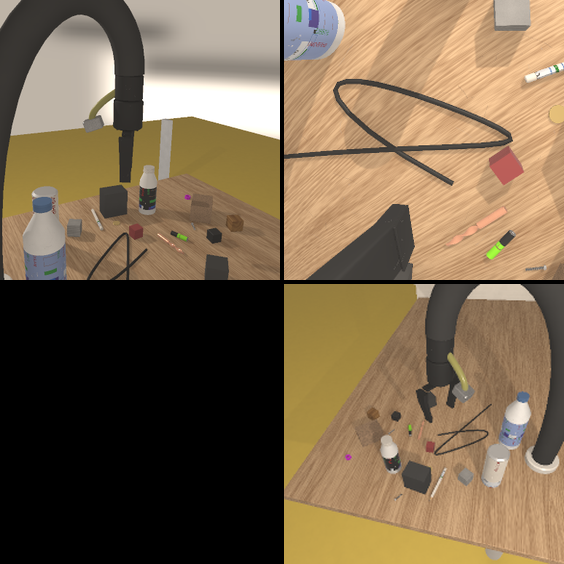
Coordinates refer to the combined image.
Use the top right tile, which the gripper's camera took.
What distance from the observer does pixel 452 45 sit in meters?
0.250

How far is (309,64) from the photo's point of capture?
0.288 m

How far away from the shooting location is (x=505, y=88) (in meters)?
0.248

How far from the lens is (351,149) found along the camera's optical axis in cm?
29.7

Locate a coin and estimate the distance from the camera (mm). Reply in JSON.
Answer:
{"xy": [557, 113], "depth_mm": 240}

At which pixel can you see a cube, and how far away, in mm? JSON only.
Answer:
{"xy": [505, 166], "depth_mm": 243}

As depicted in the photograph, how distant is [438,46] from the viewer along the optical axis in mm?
253

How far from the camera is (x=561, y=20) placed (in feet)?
0.716

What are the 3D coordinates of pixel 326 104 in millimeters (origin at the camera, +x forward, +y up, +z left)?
(295, 41, 112)

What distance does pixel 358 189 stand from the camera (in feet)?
1.030

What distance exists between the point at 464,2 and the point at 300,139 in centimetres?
24.2

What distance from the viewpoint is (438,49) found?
0.254 m

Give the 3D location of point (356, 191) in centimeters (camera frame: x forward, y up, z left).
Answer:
(31.6, -6.0, 8.3)
